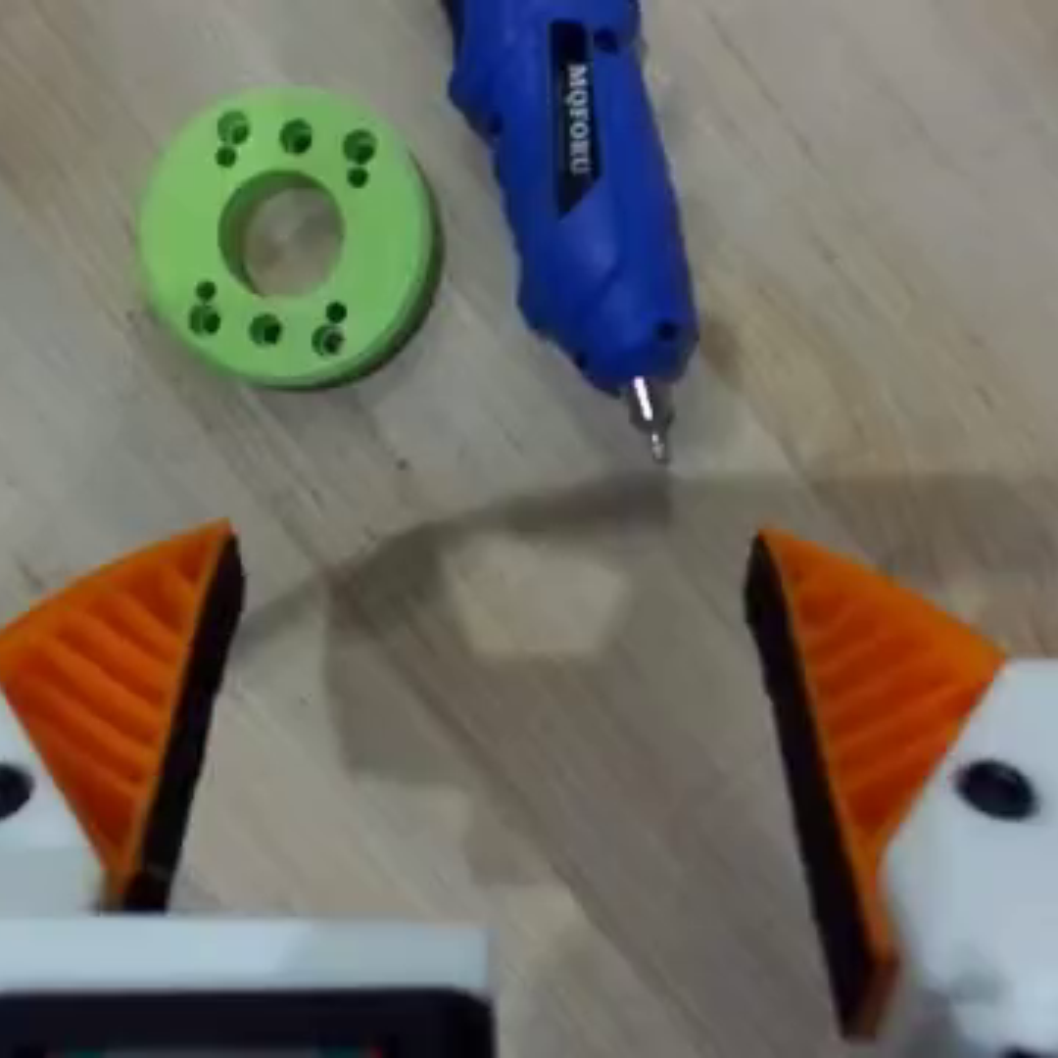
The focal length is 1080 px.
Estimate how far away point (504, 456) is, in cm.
33.5
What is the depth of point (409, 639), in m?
0.340
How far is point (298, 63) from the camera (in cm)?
33.4
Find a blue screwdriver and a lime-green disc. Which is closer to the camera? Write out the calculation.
Blue screwdriver: at (548, 89), depth ≈ 28.7 cm
Lime-green disc: at (286, 136), depth ≈ 32.0 cm
Depths: 28.7 < 32.0
Closer: blue screwdriver
